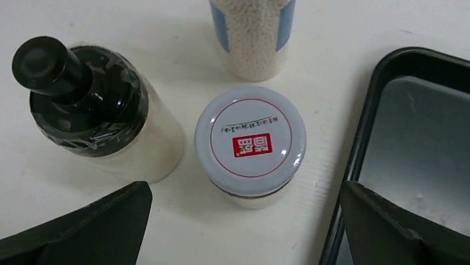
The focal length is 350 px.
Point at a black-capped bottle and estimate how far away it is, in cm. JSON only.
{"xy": [94, 106], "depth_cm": 17.1}
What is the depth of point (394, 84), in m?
0.297
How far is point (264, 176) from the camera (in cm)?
18.4
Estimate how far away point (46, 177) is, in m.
0.281
